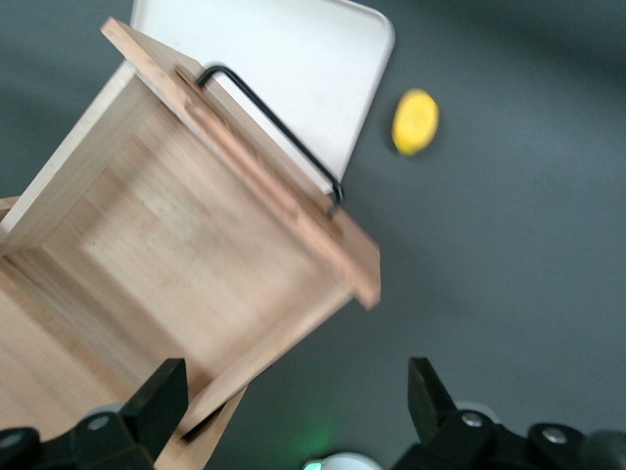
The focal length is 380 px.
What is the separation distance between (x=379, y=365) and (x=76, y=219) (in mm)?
513

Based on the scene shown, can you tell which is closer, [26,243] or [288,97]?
[26,243]

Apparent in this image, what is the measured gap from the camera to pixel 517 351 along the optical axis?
619 mm

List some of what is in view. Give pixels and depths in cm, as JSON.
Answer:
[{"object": "drawer", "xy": [186, 256], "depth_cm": 40.6}]

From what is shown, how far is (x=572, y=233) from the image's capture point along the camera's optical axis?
22.03 inches

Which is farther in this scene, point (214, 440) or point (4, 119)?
point (4, 119)

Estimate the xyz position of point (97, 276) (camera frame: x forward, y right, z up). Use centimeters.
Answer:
(42.2, -24.8, -4.6)

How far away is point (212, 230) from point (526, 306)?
50.2cm

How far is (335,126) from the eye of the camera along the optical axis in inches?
22.34

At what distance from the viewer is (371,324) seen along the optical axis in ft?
2.112

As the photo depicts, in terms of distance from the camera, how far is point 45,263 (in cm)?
41.8

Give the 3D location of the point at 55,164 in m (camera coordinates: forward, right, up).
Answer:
(0.331, -0.233, 0.063)

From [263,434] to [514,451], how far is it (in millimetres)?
745

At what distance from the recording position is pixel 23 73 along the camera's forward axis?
2.019 ft

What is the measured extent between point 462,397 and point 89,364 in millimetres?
581

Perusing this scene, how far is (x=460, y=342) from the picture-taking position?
2.065 feet

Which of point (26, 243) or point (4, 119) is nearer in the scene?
point (26, 243)

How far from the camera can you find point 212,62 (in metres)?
0.568
